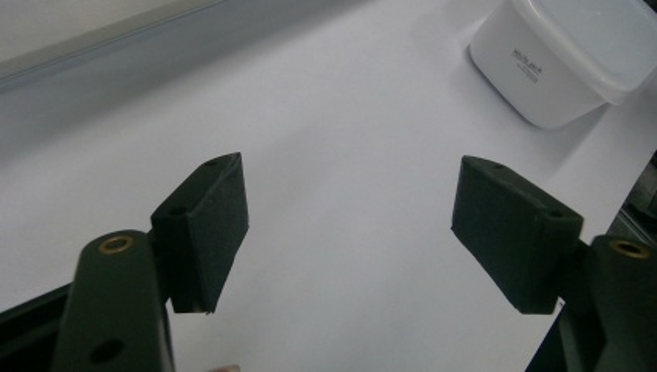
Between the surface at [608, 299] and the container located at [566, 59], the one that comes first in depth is the surface at [608, 299].
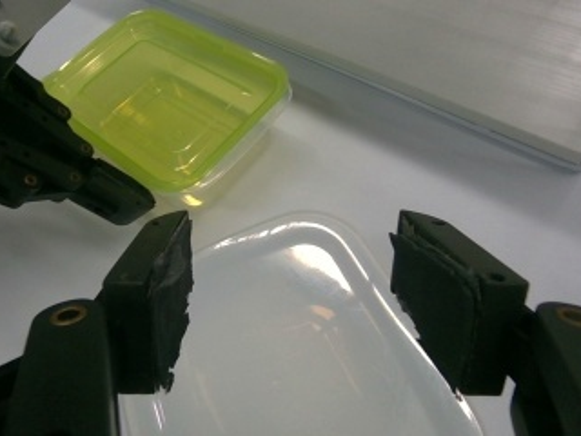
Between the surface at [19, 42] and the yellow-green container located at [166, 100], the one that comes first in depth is the surface at [19, 42].
